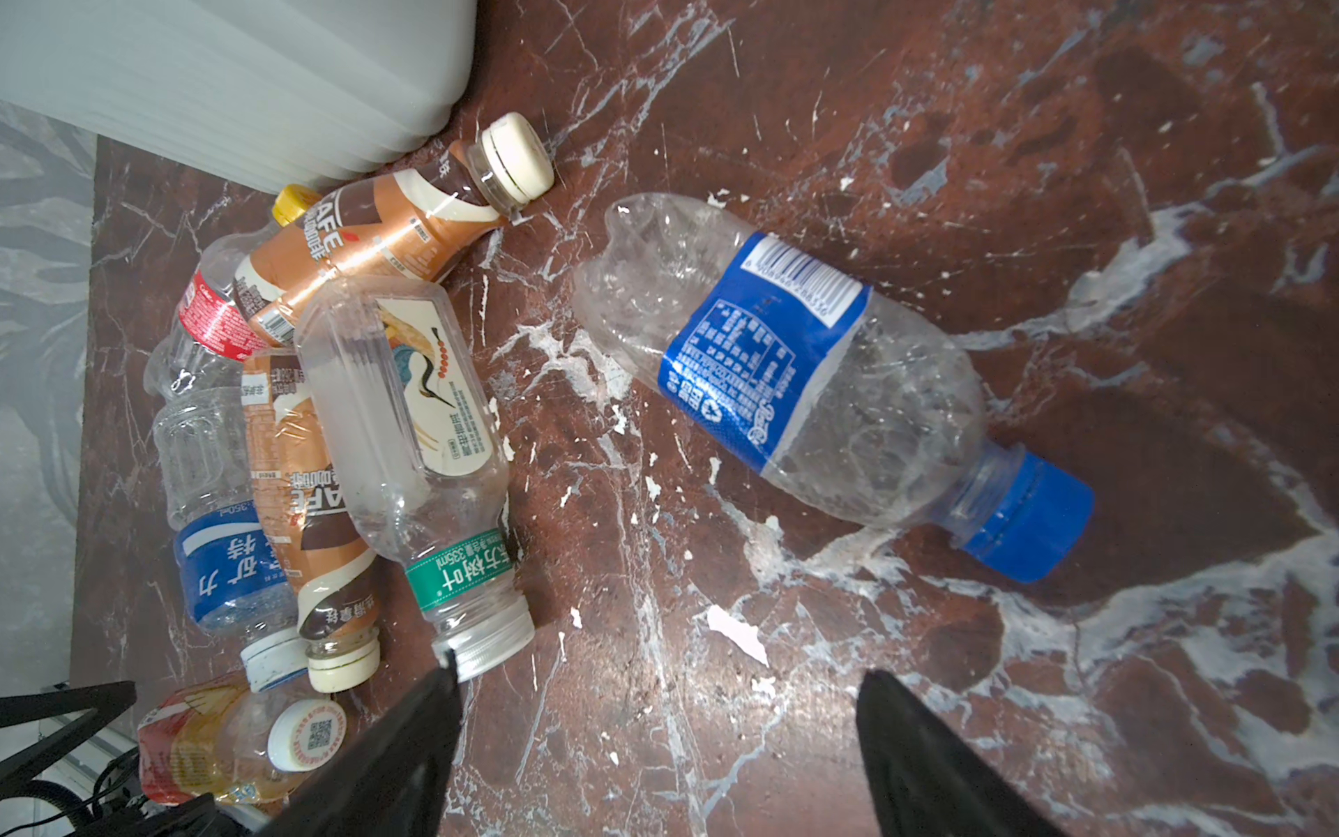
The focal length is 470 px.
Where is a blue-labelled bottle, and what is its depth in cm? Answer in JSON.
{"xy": [825, 381], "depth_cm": 13.9}
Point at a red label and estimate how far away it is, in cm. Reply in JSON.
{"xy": [211, 321], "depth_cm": 26.1}
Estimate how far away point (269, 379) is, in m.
0.220
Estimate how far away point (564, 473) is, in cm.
21.8
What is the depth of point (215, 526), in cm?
24.6
